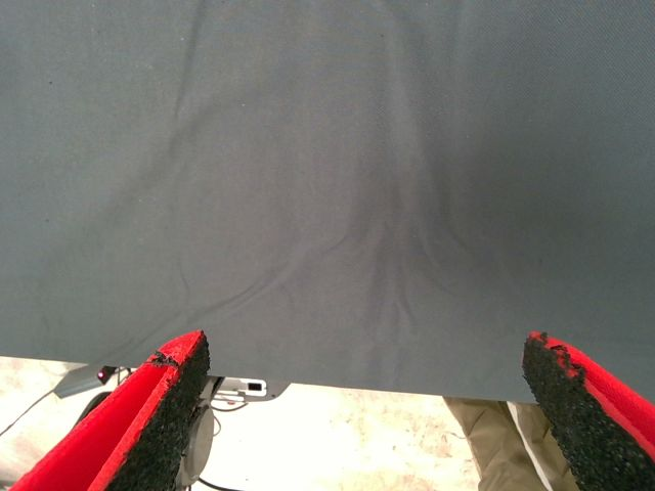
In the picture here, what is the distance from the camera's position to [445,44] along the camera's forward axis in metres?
0.222

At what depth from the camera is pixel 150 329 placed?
1.031 ft

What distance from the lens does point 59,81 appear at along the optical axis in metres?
0.236

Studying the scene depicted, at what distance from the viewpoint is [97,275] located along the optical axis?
0.293 m

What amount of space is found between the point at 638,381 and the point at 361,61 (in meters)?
0.330

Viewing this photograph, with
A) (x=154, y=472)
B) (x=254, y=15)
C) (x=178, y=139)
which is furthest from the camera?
(x=178, y=139)

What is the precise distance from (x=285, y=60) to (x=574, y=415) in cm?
22.0

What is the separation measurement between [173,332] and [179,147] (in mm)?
152

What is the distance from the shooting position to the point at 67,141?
251 millimetres

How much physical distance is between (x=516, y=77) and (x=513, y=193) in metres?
0.072

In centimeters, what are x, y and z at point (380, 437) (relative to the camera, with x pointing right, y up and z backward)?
(19.1, -81.1, -160.6)

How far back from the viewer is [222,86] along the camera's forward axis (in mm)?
235

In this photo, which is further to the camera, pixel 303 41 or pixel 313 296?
pixel 313 296

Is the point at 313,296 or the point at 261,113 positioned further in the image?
the point at 313,296

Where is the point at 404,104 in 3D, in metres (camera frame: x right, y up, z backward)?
(0.043, 0.082, -0.236)

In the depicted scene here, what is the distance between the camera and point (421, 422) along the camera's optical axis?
5.126ft

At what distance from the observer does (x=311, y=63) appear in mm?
229

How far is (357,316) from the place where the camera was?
0.303m

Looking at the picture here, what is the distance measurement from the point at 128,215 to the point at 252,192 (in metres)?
0.090

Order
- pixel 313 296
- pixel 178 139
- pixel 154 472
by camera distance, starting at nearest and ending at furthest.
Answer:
pixel 154 472 < pixel 178 139 < pixel 313 296

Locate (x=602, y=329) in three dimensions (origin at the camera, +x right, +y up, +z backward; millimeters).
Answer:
(206, -69, -298)

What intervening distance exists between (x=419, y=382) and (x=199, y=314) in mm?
188
